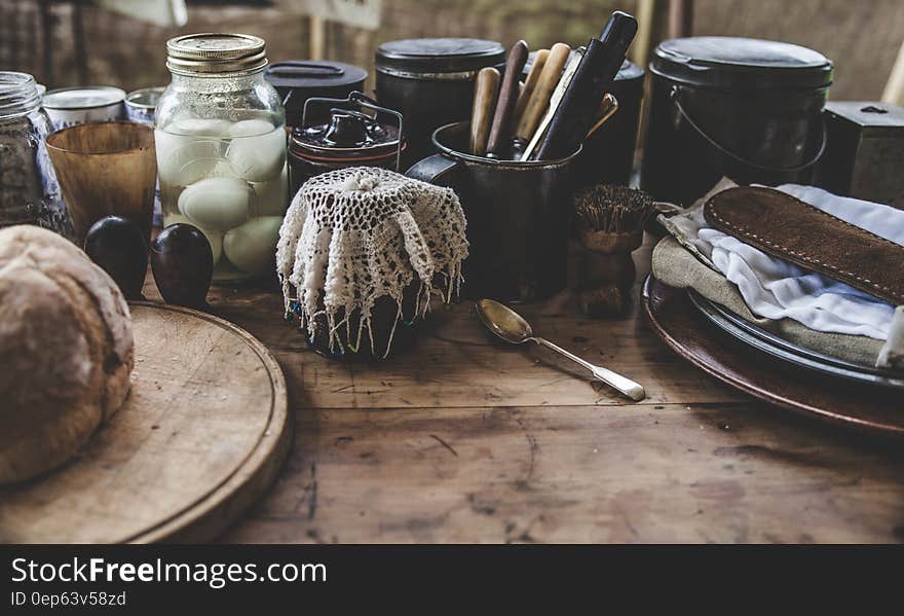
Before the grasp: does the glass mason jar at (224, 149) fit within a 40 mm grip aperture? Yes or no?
no
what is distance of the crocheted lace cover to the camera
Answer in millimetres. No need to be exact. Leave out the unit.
753
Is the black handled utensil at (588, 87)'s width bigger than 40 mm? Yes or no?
no
